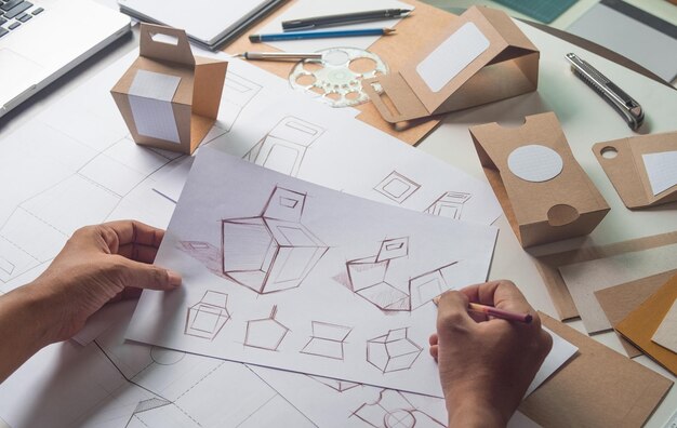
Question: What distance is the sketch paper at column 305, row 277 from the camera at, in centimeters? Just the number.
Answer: 87.6

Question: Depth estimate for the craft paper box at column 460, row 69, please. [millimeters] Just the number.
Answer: 998

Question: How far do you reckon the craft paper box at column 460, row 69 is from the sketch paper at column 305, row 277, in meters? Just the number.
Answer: 0.272

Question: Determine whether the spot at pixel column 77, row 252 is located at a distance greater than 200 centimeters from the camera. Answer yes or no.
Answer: no

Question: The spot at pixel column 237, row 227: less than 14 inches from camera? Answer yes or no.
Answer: no

